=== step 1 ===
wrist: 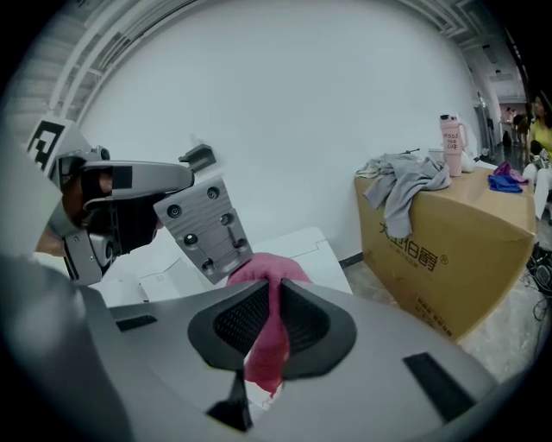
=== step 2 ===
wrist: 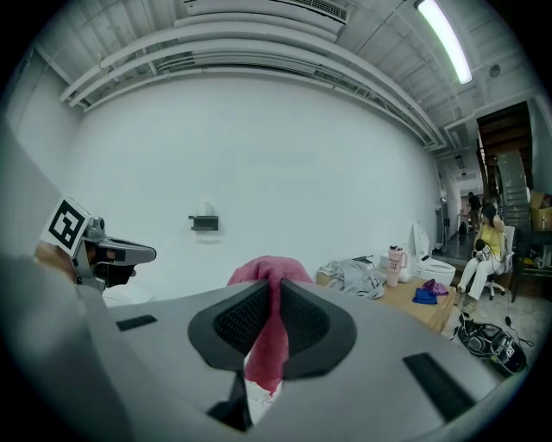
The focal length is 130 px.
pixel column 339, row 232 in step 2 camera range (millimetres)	945
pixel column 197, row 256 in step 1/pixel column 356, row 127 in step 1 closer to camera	pixel column 197, row 256 in step 1
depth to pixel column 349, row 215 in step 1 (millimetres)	728
